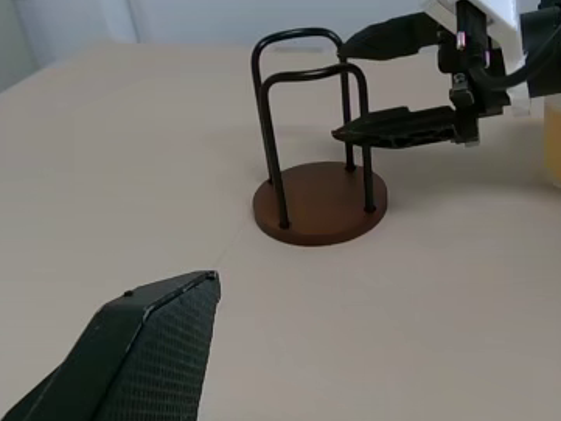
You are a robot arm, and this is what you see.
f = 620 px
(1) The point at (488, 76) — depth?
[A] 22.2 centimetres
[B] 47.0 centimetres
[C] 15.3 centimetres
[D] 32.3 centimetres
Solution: D
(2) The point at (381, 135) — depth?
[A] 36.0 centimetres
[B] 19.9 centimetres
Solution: A
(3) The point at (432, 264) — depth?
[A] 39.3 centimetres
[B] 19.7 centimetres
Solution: A
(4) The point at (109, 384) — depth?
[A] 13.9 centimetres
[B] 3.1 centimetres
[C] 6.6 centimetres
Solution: C
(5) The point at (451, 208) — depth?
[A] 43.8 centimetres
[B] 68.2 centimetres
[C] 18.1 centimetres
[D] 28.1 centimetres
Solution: A
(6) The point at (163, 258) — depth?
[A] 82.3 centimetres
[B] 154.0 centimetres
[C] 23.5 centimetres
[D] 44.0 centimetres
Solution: D
